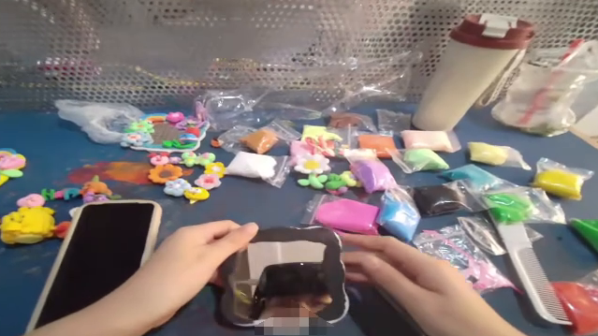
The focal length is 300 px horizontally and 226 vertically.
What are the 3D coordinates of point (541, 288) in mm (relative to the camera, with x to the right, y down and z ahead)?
(218, 145, 267)

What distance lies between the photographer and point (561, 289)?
26.6 centimetres

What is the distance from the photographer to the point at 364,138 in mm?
468

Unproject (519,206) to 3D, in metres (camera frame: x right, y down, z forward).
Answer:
(0.246, 0.059, 0.341)

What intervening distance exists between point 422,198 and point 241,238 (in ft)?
0.74

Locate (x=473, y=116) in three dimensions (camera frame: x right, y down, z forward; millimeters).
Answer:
(314, -120, 565)

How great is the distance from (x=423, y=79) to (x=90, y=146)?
0.55m

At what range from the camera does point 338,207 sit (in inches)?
13.08

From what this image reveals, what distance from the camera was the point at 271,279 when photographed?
1.558 feet

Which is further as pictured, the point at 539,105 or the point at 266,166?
the point at 539,105

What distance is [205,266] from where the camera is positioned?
213 mm

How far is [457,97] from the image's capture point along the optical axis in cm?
45.1

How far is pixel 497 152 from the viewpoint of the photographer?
43.5cm

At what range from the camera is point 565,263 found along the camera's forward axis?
30.1 cm

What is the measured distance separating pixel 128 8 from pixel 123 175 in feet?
4.47

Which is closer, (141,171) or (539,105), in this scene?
(141,171)

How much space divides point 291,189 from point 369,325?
200 mm

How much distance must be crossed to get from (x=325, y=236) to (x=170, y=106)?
43.5cm

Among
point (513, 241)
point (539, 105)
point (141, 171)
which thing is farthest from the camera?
point (539, 105)

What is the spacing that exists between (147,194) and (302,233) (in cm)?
20.4

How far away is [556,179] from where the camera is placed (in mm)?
394

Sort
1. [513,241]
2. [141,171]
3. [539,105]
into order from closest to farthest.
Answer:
[513,241]
[141,171]
[539,105]

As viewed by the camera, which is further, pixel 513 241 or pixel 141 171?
pixel 141 171
